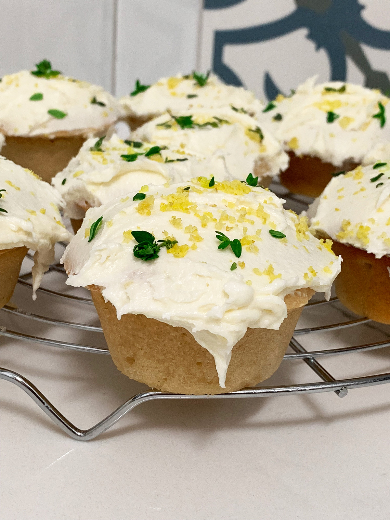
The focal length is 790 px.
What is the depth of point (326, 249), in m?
0.249
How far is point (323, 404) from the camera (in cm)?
25.5
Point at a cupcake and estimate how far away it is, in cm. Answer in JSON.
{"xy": [199, 282], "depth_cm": 21.3}
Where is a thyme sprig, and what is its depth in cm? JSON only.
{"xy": [149, 245], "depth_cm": 22.1}
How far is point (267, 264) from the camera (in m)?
0.223
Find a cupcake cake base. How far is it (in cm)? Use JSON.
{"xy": [189, 358], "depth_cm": 22.7}
